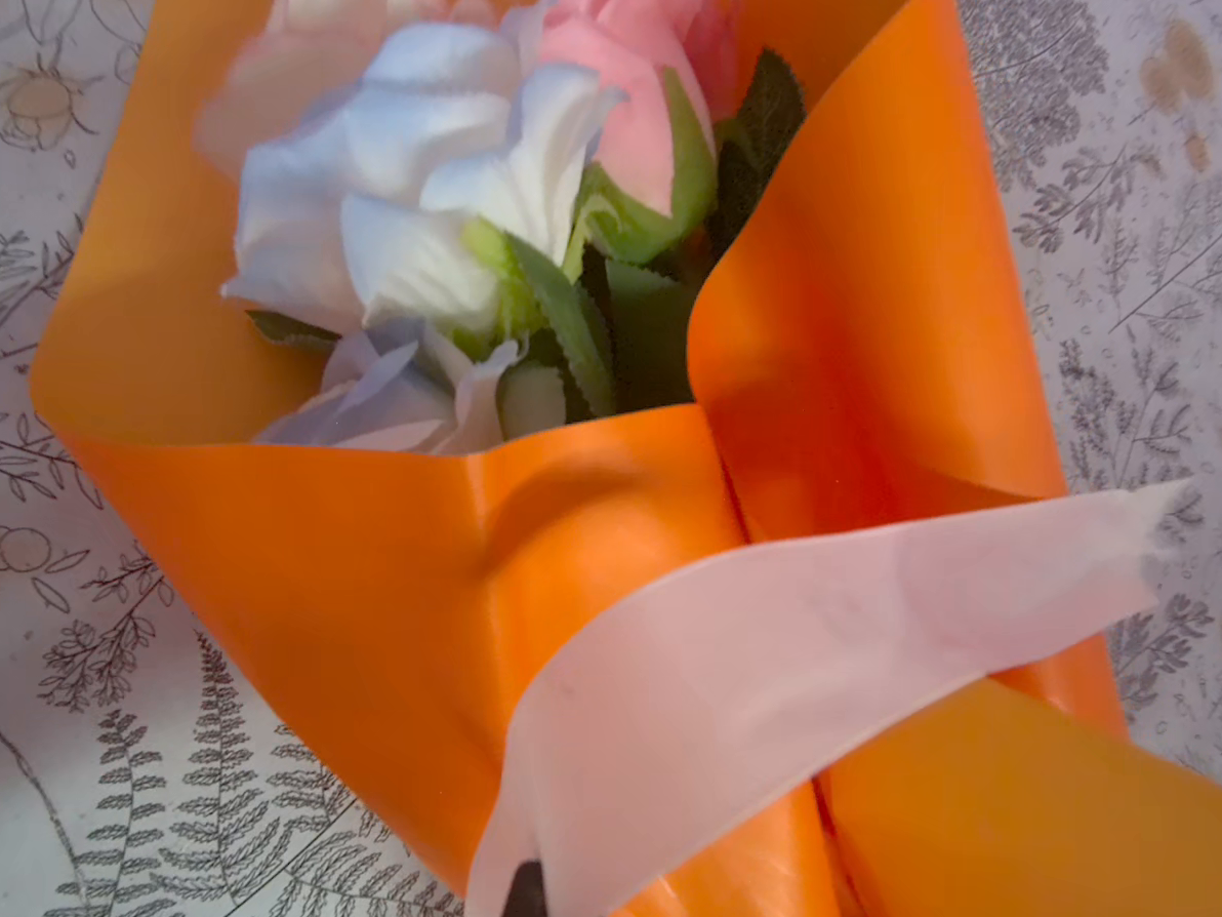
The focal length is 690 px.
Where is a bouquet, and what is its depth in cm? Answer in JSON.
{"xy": [586, 606], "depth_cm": 10.9}
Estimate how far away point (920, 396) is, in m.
0.14
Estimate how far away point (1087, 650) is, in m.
0.15
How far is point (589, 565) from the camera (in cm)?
10.9
